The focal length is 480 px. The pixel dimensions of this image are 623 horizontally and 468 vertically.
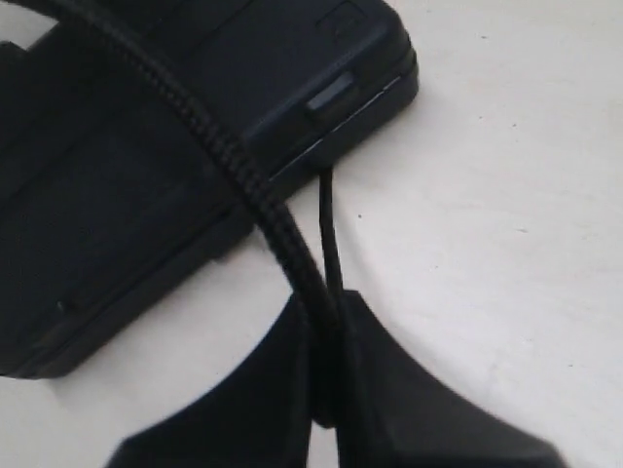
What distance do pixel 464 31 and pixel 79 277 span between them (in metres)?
0.247

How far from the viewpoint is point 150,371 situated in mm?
262

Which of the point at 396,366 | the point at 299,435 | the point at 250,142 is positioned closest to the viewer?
the point at 299,435

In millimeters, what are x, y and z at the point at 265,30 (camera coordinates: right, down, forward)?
(-23, -93, 245)

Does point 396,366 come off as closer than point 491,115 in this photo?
Yes

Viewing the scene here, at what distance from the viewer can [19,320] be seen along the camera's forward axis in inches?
8.96

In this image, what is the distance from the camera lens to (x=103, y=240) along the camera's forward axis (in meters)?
0.231

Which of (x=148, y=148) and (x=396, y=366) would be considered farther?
(x=148, y=148)

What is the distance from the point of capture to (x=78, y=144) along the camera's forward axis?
0.858 ft

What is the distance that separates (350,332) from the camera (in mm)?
93

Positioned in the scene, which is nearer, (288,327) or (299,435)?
(299,435)

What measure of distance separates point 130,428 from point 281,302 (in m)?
0.102

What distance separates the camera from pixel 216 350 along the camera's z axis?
25.3cm

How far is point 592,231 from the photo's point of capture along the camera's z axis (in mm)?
214

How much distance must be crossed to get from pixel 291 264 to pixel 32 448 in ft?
0.861

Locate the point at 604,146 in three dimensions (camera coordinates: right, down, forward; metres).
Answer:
(0.138, -0.032, 0.228)

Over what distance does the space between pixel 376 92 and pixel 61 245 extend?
0.561ft

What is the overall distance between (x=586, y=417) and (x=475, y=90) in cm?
16.6

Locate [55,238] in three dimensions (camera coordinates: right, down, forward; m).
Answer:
(-0.126, 0.012, 0.240)

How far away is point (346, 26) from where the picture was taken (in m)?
0.227

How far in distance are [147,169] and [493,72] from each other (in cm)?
19.1

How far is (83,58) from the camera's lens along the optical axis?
0.960 feet

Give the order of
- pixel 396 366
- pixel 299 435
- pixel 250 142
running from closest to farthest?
pixel 299 435 < pixel 396 366 < pixel 250 142
